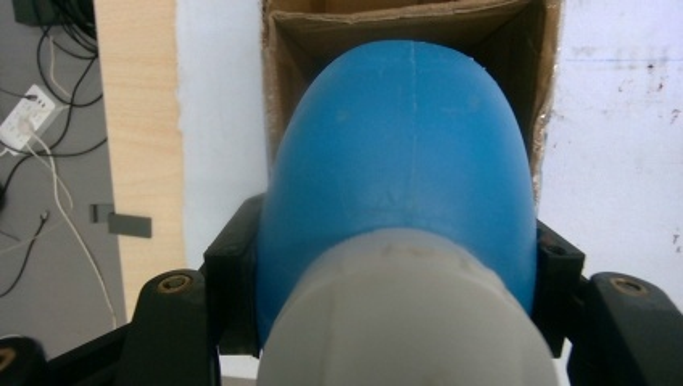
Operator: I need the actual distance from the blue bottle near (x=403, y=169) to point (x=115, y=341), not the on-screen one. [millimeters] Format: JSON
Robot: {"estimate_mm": 61}
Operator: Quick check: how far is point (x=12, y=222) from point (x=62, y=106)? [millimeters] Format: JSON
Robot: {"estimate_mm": 435}
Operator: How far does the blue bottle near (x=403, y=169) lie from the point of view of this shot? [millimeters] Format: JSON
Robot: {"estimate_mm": 65}
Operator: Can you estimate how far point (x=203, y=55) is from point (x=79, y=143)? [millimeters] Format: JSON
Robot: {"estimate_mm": 1012}
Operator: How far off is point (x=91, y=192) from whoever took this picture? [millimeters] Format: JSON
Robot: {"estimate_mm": 1072}
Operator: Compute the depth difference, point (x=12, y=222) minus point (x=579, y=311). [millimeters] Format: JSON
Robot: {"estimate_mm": 1054}
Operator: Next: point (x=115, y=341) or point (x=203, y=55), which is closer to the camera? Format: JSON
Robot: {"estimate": "point (x=115, y=341)"}
